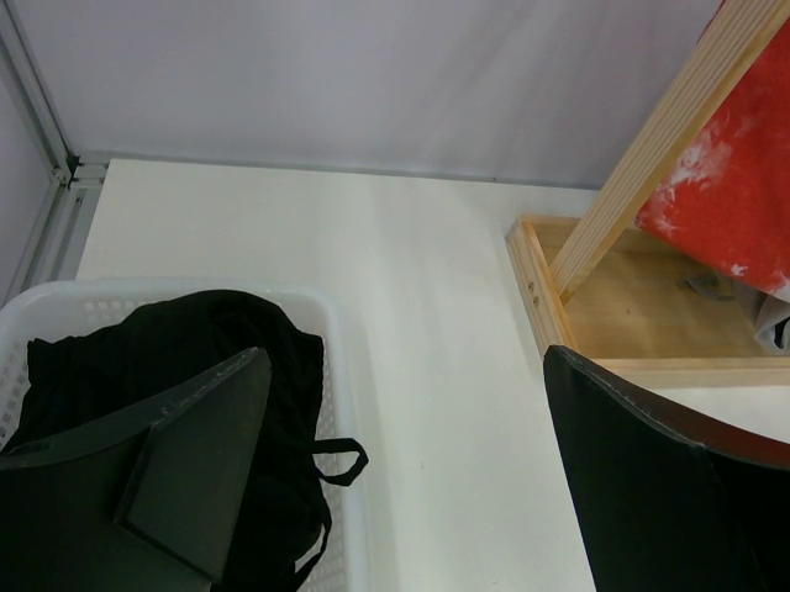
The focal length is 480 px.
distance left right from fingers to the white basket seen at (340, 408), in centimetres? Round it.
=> left: 5 centimetres
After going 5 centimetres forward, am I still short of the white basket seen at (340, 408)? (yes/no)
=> yes
